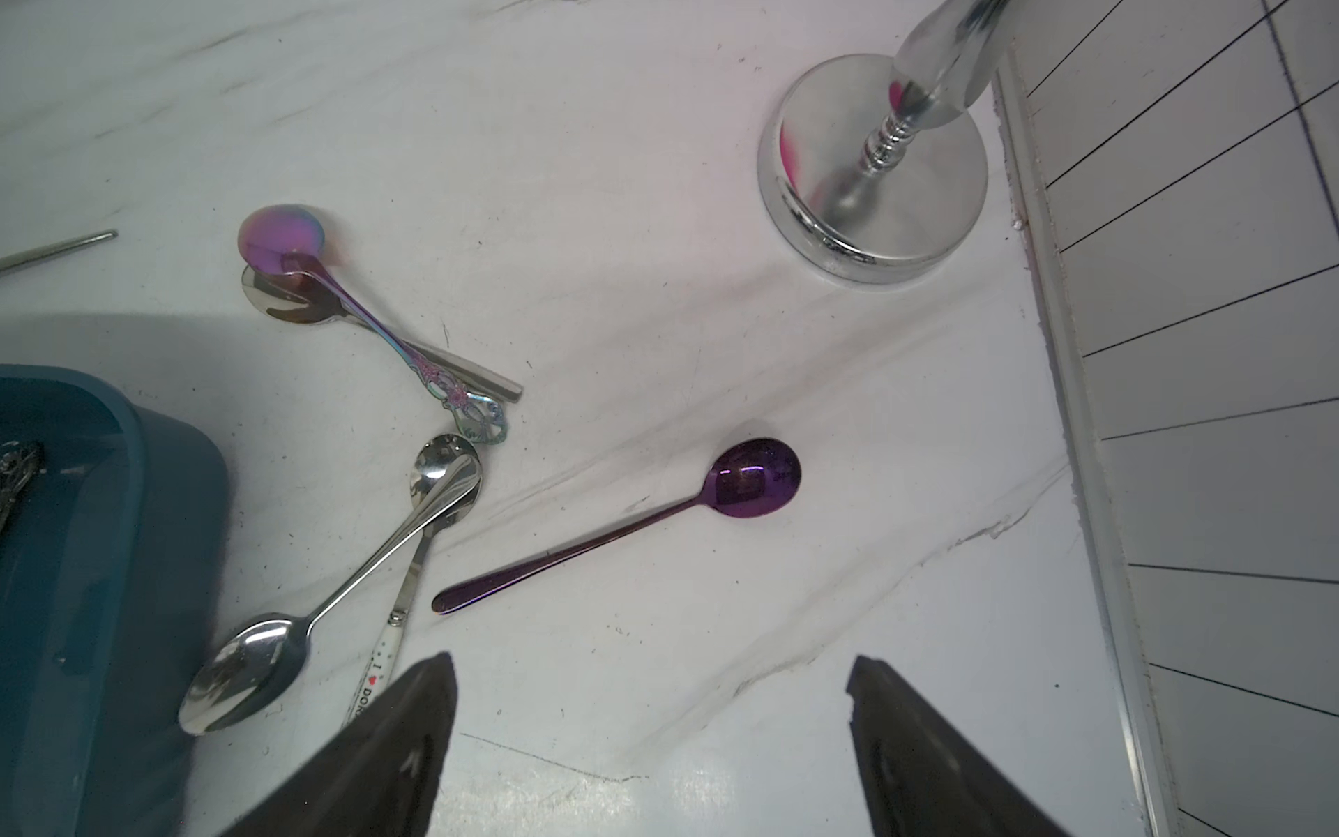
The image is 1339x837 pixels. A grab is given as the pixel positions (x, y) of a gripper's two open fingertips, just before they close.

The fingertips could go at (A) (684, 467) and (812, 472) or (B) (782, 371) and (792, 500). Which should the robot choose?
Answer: A

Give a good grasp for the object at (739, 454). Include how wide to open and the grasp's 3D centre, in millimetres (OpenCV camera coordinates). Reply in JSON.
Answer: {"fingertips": [[743, 425], [749, 537]], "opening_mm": 60, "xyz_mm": [55, 33, 267]}

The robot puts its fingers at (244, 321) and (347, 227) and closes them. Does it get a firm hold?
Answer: Yes

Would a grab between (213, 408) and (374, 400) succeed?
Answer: No

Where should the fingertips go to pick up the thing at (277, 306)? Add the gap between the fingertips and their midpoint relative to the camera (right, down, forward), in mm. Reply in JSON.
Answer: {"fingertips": [[232, 289], [384, 290]], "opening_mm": 86, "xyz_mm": [-201, -71, 275]}

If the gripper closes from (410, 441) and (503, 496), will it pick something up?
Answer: Yes

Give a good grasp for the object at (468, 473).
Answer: [[365, 504], [517, 434]]

